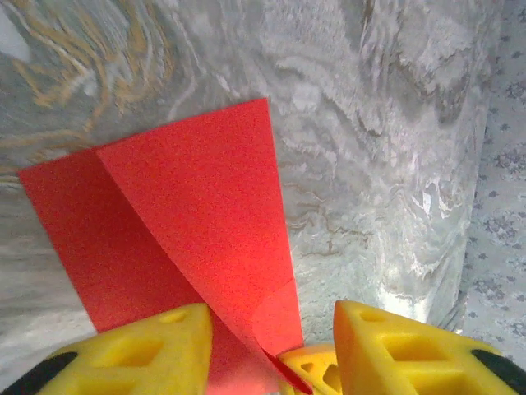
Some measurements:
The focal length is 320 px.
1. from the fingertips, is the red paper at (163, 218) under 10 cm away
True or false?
true
